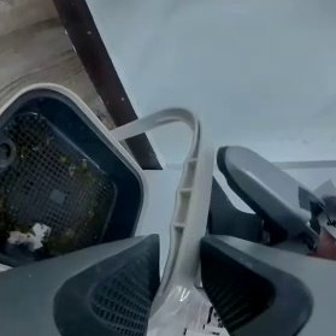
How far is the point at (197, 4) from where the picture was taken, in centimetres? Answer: About 23.9 centimetres
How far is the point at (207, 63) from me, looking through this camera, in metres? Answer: About 0.318 metres
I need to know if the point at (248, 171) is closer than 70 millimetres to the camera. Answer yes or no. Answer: No
